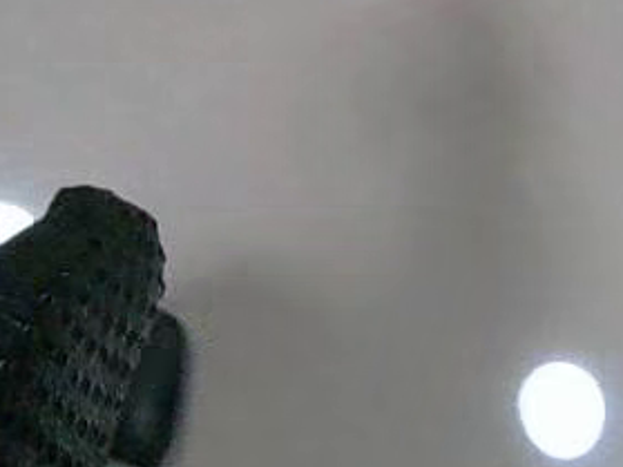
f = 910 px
1. Along the viewing direction, how far away is the spot at pixel (74, 407)? I need it in inches.
Its depth is about 3.1 in.
2. Checking: how far is the spot at pixel (135, 235) from my camera right now? I need it in inches.
Around 3.7 in.
3. Please tell me the depth of the spot at pixel (108, 298) as seen from the camera. I need it in inches.
It's roughly 3.5 in from the lens.
4. If I'm looking through this camera, how far away is the spot at pixel (148, 298)? I need it in inches.
I'd say 3.9 in.
5. Is the spot at pixel (139, 325) less than 7 in away from where the picture was taken? Return a boolean.
true
6. In this picture, how far from the camera is the spot at pixel (88, 215)? I need it in inches.
About 3.6 in from the camera.
7. Tell me the distance between the spot at pixel (88, 215) and the spot at pixel (108, 298). I need it in inches.
They're about 0.3 in apart.
